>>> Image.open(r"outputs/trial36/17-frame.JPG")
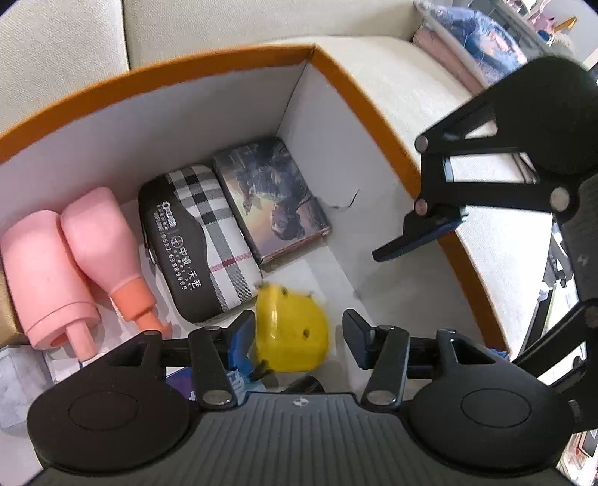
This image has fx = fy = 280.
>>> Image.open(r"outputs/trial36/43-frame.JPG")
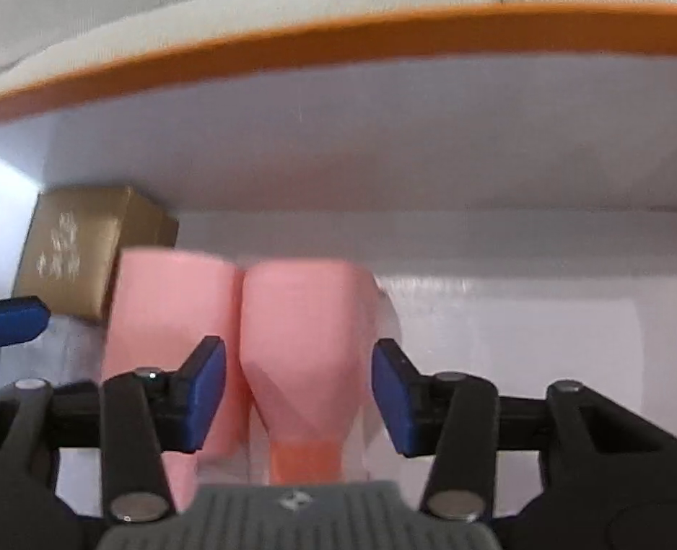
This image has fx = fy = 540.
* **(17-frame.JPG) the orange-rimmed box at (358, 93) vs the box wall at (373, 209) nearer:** the orange-rimmed box
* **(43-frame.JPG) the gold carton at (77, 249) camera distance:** 19.6 cm
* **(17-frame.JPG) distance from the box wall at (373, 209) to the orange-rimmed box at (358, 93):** 7.9 cm
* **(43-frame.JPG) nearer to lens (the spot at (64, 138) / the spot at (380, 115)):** the spot at (380, 115)
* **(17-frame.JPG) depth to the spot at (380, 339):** 9.9 cm
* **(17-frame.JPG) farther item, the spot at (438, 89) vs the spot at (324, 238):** the spot at (438, 89)
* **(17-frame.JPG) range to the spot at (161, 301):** 17.4 cm
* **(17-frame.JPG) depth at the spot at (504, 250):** 32.5 cm
